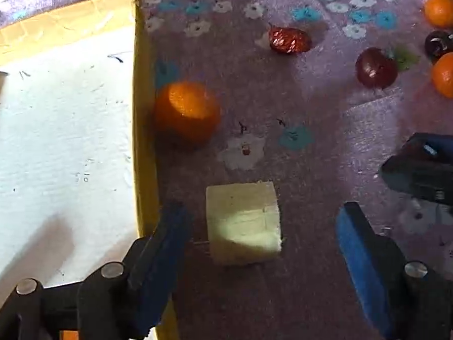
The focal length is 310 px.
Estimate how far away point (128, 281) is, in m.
0.070
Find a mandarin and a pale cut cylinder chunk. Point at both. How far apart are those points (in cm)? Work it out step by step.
Mandarin: at (186, 111), depth ≈ 15.0 cm
Pale cut cylinder chunk: at (244, 225), depth ≈ 12.1 cm
Difference across the image ≈ 5.6 cm
Depth difference = 15.0 - 12.1 = 2.9 cm
Total distance = √(difference across the image² + depth difference²) = √(5.6² + 2.9²) = 6.3 cm
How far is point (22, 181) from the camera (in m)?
0.153
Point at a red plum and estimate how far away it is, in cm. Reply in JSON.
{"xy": [375, 68], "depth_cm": 19.3}
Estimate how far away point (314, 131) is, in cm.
18.5
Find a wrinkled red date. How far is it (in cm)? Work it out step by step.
Position in the image: (289, 40)
Edges: (268, 41), (312, 41)
Size in pixels = 312 - 268 = 44 px
Real size ≈ 3.2 cm
Distance from the camera = focal length × real size / size in pixels = 310 × 3.2 / 44 = 22.5 cm
